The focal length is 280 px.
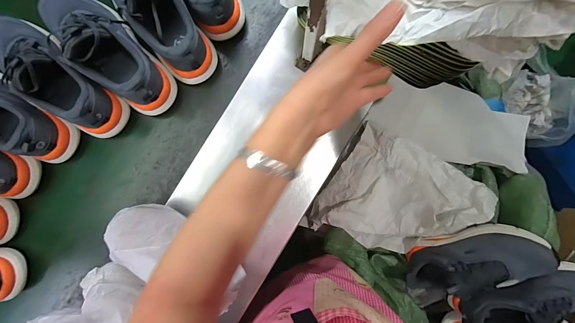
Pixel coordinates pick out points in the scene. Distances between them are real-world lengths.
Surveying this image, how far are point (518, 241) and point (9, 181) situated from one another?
101.2 cm

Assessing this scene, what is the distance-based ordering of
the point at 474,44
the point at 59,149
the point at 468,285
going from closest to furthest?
the point at 474,44
the point at 59,149
the point at 468,285

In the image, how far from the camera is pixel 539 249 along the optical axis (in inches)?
22.92

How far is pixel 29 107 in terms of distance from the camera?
45.8cm

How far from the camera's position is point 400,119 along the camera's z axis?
0.719 meters

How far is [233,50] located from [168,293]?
470mm

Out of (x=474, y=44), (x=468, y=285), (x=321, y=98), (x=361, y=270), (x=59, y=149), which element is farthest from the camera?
(x=361, y=270)

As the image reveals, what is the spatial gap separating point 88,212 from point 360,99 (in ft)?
1.975

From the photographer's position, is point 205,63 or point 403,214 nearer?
point 205,63

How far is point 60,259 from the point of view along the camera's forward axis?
0.581 m

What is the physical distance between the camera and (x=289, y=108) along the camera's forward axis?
24.4 centimetres

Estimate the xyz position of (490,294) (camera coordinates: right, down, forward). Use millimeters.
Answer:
(434, 284, 607)

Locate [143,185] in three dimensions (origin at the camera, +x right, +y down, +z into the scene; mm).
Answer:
(-293, 49, 554)

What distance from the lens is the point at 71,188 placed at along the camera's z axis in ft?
1.863

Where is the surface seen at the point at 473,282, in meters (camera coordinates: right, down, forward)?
(0.398, 0.260, 0.607)

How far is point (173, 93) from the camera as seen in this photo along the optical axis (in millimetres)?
531

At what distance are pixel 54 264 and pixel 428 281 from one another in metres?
0.854

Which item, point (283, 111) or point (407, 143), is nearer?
point (283, 111)

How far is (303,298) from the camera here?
0.525 meters

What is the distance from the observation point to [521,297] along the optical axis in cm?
59.1

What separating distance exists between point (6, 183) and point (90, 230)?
16.9 centimetres

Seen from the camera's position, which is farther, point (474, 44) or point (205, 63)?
point (205, 63)
